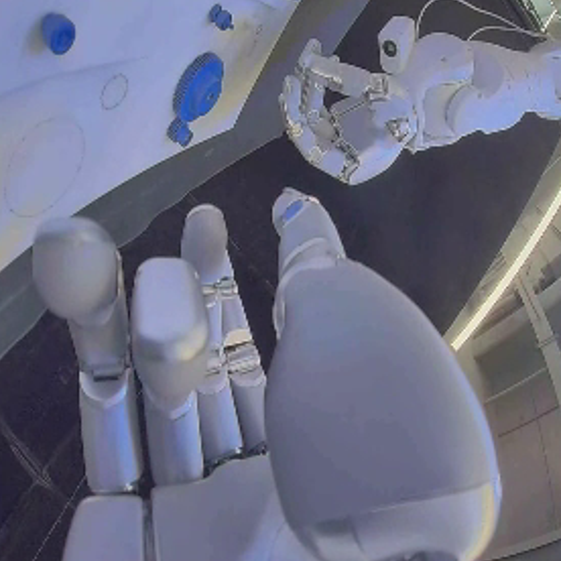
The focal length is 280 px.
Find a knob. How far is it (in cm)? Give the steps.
Location: (196, 86)
Opposite edges: (183, 121), (215, 56)
Size in the image = sqrt((215 - 183)^2 + (121 - 56)^2) = 72 px
Physical size ≈ 6.0 cm
Depth = focal length * physical size / size in the image = 280 * 6.0 / 72 = 23.3 cm
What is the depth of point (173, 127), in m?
0.24
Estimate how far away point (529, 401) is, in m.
2.17
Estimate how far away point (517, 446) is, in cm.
208.4
